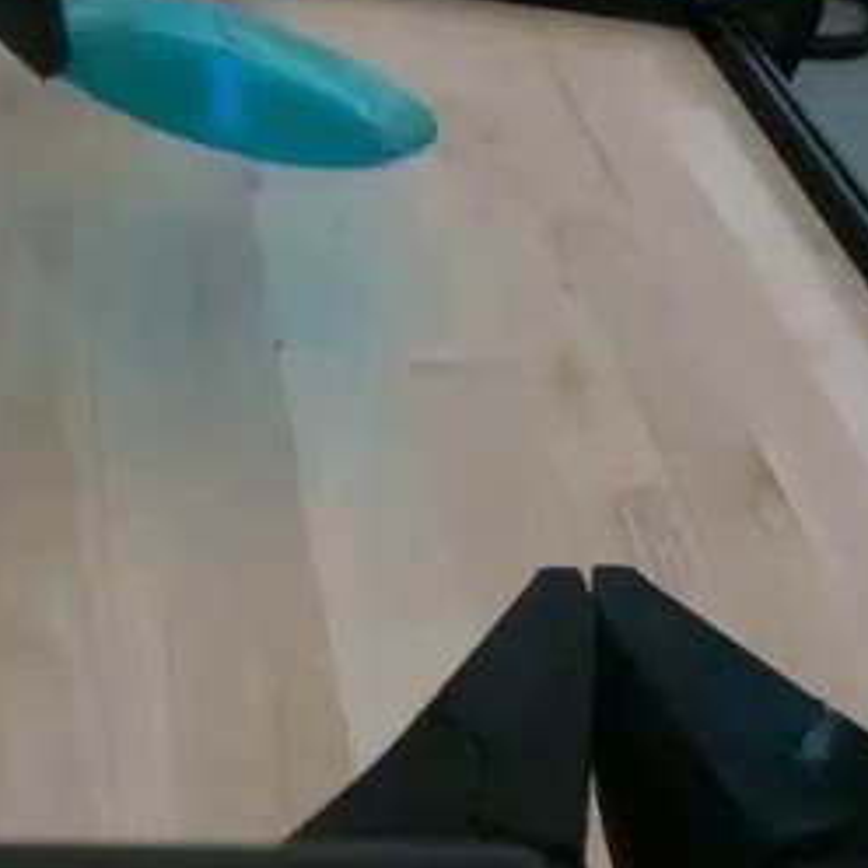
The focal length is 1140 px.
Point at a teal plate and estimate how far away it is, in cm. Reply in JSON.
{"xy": [211, 75], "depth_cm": 35.6}
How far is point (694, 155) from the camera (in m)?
0.592
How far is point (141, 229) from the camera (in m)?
0.433
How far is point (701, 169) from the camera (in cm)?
58.5
